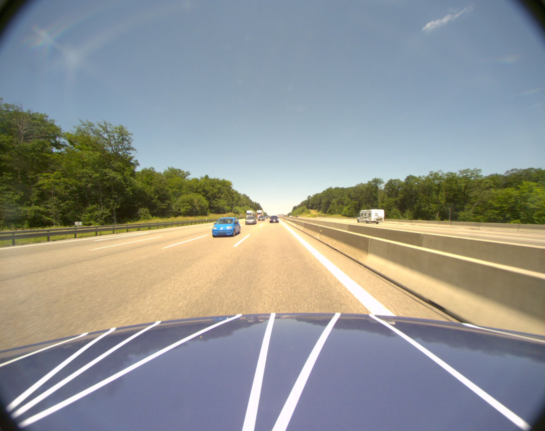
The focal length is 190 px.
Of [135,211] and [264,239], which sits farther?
[135,211]

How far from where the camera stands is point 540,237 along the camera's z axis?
14530mm

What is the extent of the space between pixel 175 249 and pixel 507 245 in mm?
17682

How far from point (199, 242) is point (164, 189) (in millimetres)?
55508

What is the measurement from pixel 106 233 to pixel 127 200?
34182mm

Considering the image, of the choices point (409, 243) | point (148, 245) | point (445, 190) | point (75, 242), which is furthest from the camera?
point (445, 190)

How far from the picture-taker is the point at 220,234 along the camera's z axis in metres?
13.9

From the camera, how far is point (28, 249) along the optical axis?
11762 mm

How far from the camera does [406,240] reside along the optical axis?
257 inches

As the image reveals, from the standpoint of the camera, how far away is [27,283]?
17.3 feet

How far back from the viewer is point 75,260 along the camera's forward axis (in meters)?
8.07

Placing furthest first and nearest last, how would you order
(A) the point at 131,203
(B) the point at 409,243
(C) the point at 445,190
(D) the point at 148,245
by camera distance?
(C) the point at 445,190 > (A) the point at 131,203 > (D) the point at 148,245 > (B) the point at 409,243

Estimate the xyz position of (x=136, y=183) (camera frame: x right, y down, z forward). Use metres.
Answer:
(-39.39, -9.74, 54.93)

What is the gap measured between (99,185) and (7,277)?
182 feet

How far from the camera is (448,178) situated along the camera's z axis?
2319 inches

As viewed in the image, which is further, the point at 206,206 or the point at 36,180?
the point at 206,206

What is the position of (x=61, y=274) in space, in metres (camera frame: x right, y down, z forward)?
(-6.65, 1.77, 6.01)

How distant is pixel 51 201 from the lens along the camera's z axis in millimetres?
37118

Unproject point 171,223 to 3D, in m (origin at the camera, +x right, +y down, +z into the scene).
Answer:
(-17.08, 0.99, 31.93)

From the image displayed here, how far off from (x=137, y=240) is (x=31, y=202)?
128ft

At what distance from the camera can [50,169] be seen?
151 feet

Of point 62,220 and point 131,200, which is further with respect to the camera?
point 131,200

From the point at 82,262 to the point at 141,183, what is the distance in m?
56.4
